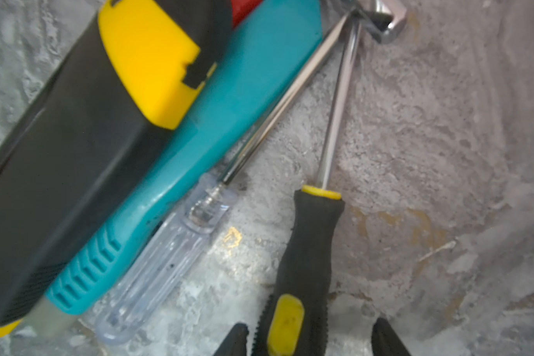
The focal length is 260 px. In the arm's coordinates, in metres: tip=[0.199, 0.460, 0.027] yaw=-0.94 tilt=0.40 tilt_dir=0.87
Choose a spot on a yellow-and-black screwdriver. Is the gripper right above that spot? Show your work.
Yellow-and-black screwdriver: at (288, 355)
Spot straight below the gripper: (301, 336)
Offset right in the picture ≈ -0.002 m
Offset up in the picture ≈ 0.005 m (measured in the arm's xy plane; from this camera angle, the point appears below the landing spot)
Picture right, in the arm's axes = (cos(yaw), sin(yaw)) = (cos(-0.94), sin(-0.94)) = (0.590, -0.808)
Picture up, in the arm's axes = (-sin(yaw), cos(yaw)) = (0.808, 0.590)
Move = offset right * picture right + offset up * picture up = -0.002 * (0.590, -0.808) + 0.005 * (0.808, 0.590) = (0.003, 0.005) m
Target = tip + move = (0.199, 0.460) + (0.003, 0.005) = (0.202, 0.465) m
Length of the move = sqrt(0.003^2 + 0.005^2) = 0.006 m
Lined up (within 0.02 m)? 0.006 < 0.02, so yes
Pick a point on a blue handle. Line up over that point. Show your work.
Blue handle: at (277, 37)
Spot straight below the gripper: (301, 336)
Offset right in the picture ≈ -0.007 m
Offset up in the picture ≈ 0.098 m
Picture right, in the arm's axes = (cos(yaw), sin(yaw)) = (cos(-0.94), sin(-0.94)) = (0.590, -0.808)
Picture up, in the arm's axes = (-sin(yaw), cos(yaw)) = (0.808, 0.590)
Move = offset right * picture right + offset up * picture up = -0.007 * (0.590, -0.808) + 0.098 * (0.808, 0.590) = (0.075, 0.063) m
Target = tip + move = (0.199, 0.460) + (0.075, 0.063) = (0.274, 0.523) m
Length of the move = sqrt(0.075^2 + 0.063^2) = 0.098 m
Lined up already (within 0.02 m)? 0.098 >= 0.02, so no
